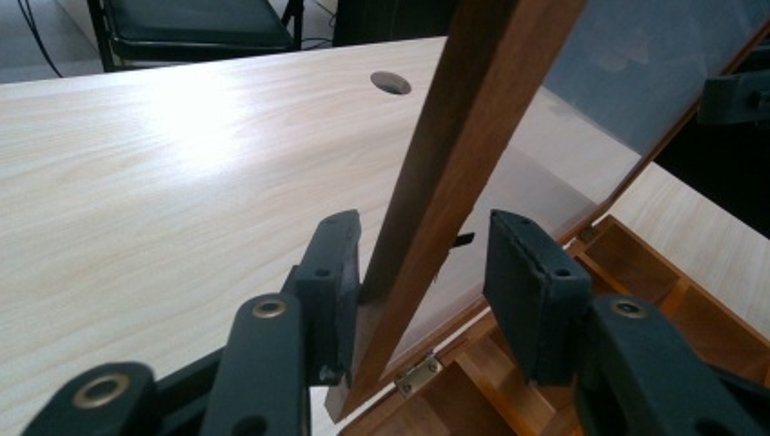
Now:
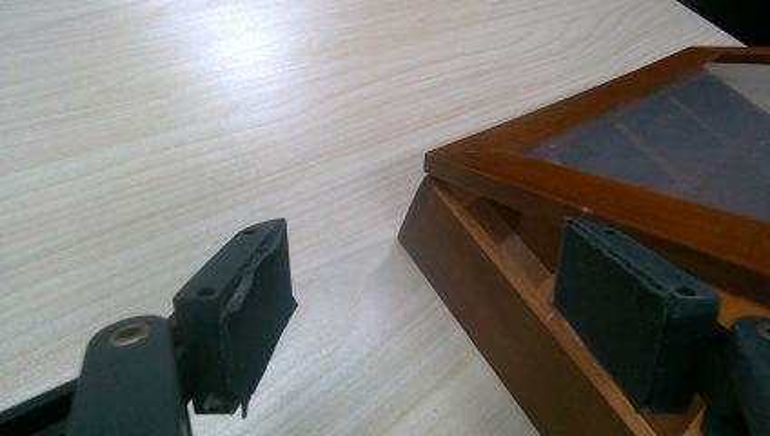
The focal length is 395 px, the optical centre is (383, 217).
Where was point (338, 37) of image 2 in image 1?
[268, 190]
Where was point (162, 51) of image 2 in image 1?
[67, 229]
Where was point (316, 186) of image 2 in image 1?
hidden
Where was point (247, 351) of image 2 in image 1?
on the gripper
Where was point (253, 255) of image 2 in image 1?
on the gripper
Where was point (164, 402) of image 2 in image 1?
on the gripper
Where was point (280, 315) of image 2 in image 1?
on the gripper
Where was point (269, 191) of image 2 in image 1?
hidden
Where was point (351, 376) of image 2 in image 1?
out of view
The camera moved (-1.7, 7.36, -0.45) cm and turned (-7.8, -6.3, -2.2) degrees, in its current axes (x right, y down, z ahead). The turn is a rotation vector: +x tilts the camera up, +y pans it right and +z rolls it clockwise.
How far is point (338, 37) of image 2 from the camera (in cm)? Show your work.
Same point in image 1: (268, 190)
Lens distortion: small
Without the rotation = (268, 190) rotated by (7.8, 6.3, 2.2) degrees = (314, 133)
Disparity in y = 133 − 37 = 96 px
Pixels from centre = 133 − 217 = -84 px
Depth = (focal length × move down − pixels from centre × move ahead) ÷ disparity = (395 × 7.36 − (-84) × (-0.45)) ÷ 96 = (2907.2 − 37.8) ÷ 96 = 2869.4 ÷ 96 = 29.9 cm
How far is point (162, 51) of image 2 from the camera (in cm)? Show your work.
Same point in image 1: (67, 229)
Lens distortion: small
Without the rotation = (67, 229) rotated by (7.8, 6.3, 2.2) degrees = (132, 166)
Disparity in y = 166 − 51 = 115 px
Pixels from centre = 166 − 217 = -51 px
Depth = (focal length × move down − pixels from centre × move ahead) ÷ disparity = (395 × 7.36 − (-51) × (-0.45)) ÷ 115 = (2907.2 − 22.95) ÷ 115 = 2884.25 ÷ 115 = 25.1 cm
